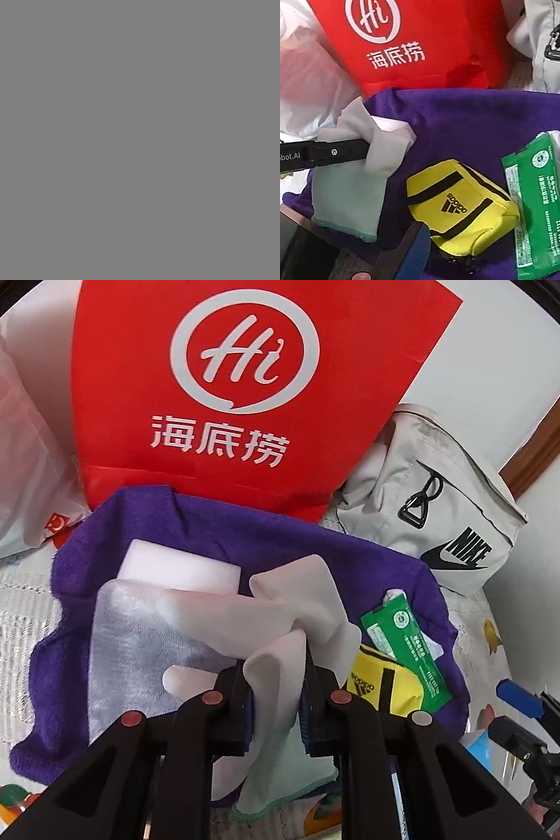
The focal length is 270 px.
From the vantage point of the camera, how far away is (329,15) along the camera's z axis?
1.101 feet

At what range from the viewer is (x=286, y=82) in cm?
38.9

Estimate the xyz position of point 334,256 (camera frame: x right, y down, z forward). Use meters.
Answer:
(-0.104, 0.125, 0.273)

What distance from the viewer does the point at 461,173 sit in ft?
0.819

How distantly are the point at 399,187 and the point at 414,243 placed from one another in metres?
0.197

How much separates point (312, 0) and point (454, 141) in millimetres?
289

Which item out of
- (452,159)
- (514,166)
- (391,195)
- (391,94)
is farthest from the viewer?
(391,94)

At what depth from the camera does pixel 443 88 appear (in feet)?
1.114

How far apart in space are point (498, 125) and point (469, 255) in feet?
0.521

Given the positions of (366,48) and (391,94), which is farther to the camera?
(391,94)

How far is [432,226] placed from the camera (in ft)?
0.704

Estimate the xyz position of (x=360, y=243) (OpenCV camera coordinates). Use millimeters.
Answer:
(-63, 98, 246)

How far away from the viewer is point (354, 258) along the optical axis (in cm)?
26.6

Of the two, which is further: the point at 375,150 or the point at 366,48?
the point at 366,48

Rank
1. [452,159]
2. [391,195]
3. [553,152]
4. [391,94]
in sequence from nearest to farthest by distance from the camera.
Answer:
[553,152] → [452,159] → [391,195] → [391,94]

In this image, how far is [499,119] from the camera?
0.955ft

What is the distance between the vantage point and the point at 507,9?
1.107 feet

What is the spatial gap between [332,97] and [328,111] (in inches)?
0.97

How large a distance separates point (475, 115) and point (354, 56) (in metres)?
0.205

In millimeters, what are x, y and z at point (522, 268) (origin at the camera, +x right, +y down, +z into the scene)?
(74, 99, 176)

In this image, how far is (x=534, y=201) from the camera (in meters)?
0.198

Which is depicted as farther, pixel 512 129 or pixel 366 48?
pixel 366 48

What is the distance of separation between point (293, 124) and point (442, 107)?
27.6cm
